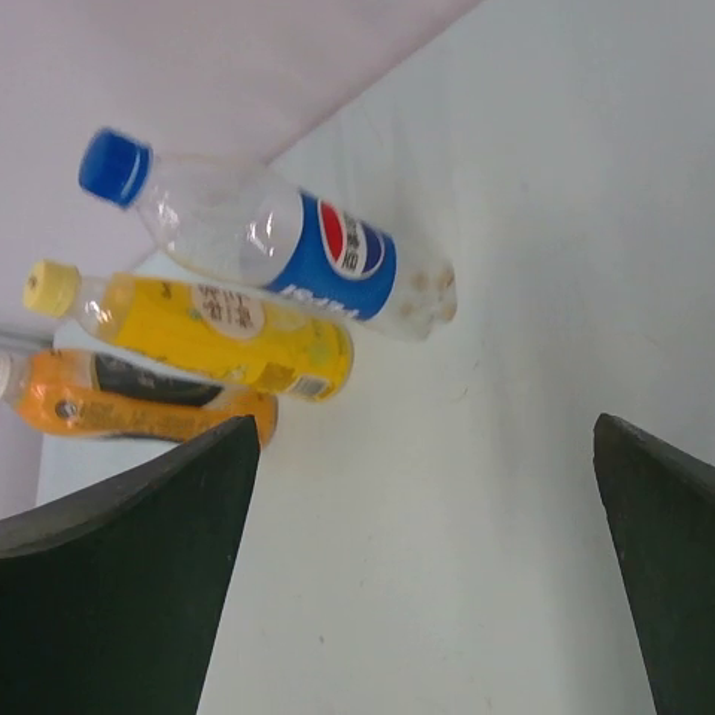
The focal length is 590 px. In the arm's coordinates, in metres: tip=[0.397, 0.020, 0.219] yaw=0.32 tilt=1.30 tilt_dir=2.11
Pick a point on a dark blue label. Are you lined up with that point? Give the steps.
Dark blue label: at (340, 268)
Where the gripper would land, going straight down: (673, 493)
Gap right in the picture ~ -0.128 m
Gap up in the picture ~ 0.123 m
Picture right, in the arm's axes = (cos(yaw), sin(yaw)) = (cos(0.32), sin(0.32)) = (0.949, 0.315)
Picture up, in the arm's axes = (-sin(yaw), cos(yaw)) = (-0.315, 0.949)
Move = gap right * picture right + gap up * picture up = -0.128 * (0.949, 0.315) + 0.123 * (-0.315, 0.949) = (-0.160, 0.076) m
Goal = tip + move = (0.397, 0.020) + (-0.160, 0.076) = (0.237, 0.096) m
Length of the move = sqrt((-0.160)**2 + 0.076**2) = 0.177 m
Lined up (within 0.02 m)? 0.177 >= 0.02, so no
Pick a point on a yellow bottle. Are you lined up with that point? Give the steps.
Yellow bottle: at (218, 334)
Where the gripper would land, going straight down: (673, 493)
Gap right in the picture ~ -0.230 m
Gap up in the picture ~ 0.108 m
Picture right, in the arm's axes = (cos(yaw), sin(yaw)) = (cos(0.32), sin(0.32)) = (0.949, 0.315)
Picture up, in the arm's axes = (-sin(yaw), cos(yaw)) = (-0.315, 0.949)
Move = gap right * picture right + gap up * picture up = -0.230 * (0.949, 0.315) + 0.108 * (-0.315, 0.949) = (-0.252, 0.030) m
Goal = tip + move = (0.397, 0.020) + (-0.252, 0.030) = (0.145, 0.050) m
Length of the move = sqrt((-0.252)**2 + 0.030**2) = 0.254 m
Lined up (within 0.02 m)? 0.254 >= 0.02, so no
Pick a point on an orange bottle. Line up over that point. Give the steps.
Orange bottle: at (69, 393)
Where the gripper would land, going straight down: (673, 493)
Gap right in the picture ~ -0.321 m
Gap up in the picture ~ 0.074 m
Picture right, in the arm's axes = (cos(yaw), sin(yaw)) = (cos(0.32), sin(0.32)) = (0.949, 0.315)
Picture up, in the arm's axes = (-sin(yaw), cos(yaw)) = (-0.315, 0.949)
Move = gap right * picture right + gap up * picture up = -0.321 * (0.949, 0.315) + 0.074 * (-0.315, 0.949) = (-0.328, -0.031) m
Goal = tip + move = (0.397, 0.020) + (-0.328, -0.031) = (0.069, -0.011) m
Length of the move = sqrt((-0.328)**2 + (-0.031)**2) = 0.329 m
Lined up already (within 0.02 m)? 0.329 >= 0.02, so no
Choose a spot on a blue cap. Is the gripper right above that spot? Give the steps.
Blue cap: at (115, 164)
Where the gripper would land, going straight down: (673, 493)
Gap right in the picture ~ -0.142 m
Gap up in the picture ~ 0.130 m
Picture right, in the arm's axes = (cos(yaw), sin(yaw)) = (cos(0.32), sin(0.32)) = (0.949, 0.315)
Picture up, in the arm's axes = (-sin(yaw), cos(yaw)) = (-0.315, 0.949)
Move = gap right * picture right + gap up * picture up = -0.142 * (0.949, 0.315) + 0.130 * (-0.315, 0.949) = (-0.176, 0.079) m
Goal = tip + move = (0.397, 0.020) + (-0.176, 0.079) = (0.221, 0.099) m
Length of the move = sqrt((-0.176)**2 + 0.079**2) = 0.193 m
Lined up (within 0.02 m)? 0.193 >= 0.02, so no
